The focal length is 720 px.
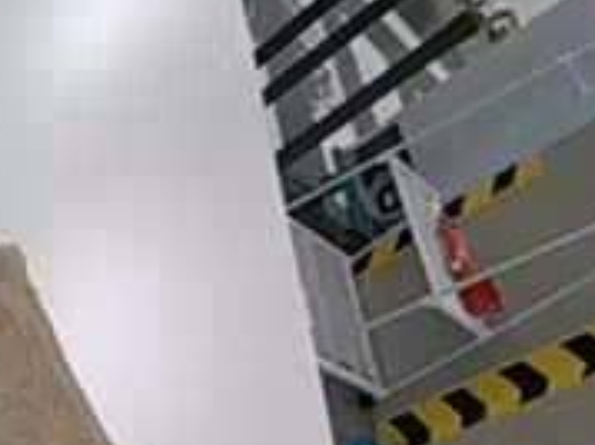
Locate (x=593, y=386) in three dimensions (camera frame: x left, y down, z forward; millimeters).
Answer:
(-818, 462, 2063)

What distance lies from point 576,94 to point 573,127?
0.109 meters

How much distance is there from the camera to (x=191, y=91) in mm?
603

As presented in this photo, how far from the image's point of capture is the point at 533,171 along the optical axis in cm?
232.5

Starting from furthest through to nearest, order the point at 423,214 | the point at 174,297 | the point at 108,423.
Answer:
the point at 423,214
the point at 174,297
the point at 108,423

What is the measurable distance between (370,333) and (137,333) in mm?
2052

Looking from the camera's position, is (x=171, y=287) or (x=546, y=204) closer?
(x=171, y=287)

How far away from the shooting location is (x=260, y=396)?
17.49 inches

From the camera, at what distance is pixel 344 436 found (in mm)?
2116

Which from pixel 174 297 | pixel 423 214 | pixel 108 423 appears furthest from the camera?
pixel 423 214

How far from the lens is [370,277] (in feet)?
8.345

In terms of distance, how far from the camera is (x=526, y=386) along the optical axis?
204.4cm

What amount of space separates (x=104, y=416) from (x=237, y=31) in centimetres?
51.7

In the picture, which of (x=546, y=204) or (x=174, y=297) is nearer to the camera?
(x=174, y=297)

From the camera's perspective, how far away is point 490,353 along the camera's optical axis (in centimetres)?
210.4

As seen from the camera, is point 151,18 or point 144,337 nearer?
point 144,337

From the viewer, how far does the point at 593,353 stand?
6.451ft

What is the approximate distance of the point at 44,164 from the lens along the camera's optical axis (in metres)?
0.410

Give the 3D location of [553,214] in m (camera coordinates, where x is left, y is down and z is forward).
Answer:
(-0.752, -0.021, 2.214)

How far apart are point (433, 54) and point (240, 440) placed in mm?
1920

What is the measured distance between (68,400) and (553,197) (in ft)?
7.009

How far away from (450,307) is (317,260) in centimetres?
57.3

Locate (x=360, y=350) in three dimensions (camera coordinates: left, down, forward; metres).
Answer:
(-0.194, 0.409, 2.309)
